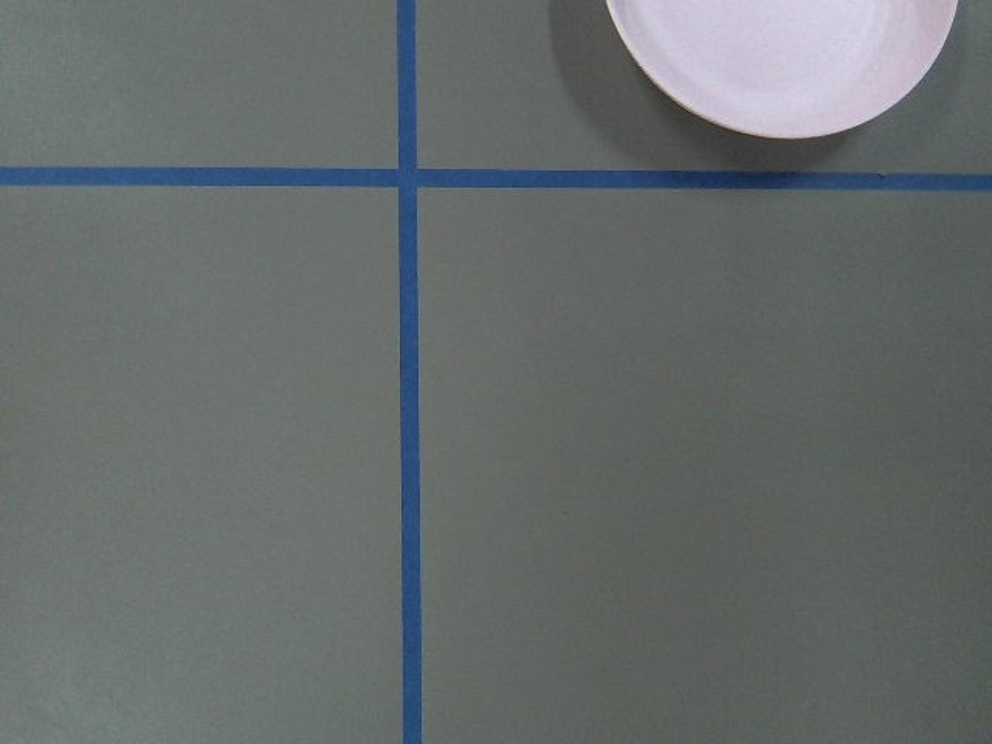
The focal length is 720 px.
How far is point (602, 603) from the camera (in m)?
0.40
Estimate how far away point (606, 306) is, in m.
0.40
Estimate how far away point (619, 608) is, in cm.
39.6
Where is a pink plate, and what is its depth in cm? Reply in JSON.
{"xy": [766, 68], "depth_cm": 40.3}
